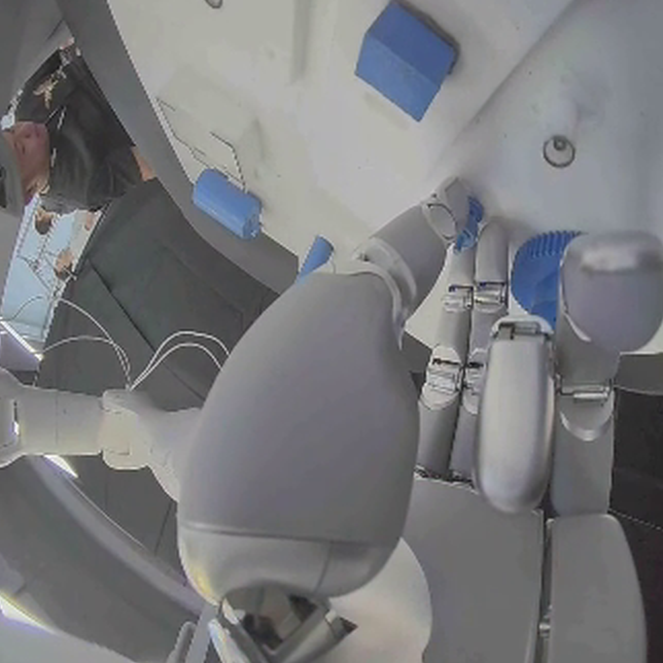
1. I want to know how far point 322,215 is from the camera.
roughly 19.9 centimetres
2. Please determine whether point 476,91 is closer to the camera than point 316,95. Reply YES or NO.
YES
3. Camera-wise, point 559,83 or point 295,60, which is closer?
point 559,83
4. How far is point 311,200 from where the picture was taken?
roughly 19.3 centimetres
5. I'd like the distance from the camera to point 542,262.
roughly 9.0 centimetres
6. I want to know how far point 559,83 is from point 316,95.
roughly 9.5 centimetres
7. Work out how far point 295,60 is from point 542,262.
roughly 12.1 centimetres
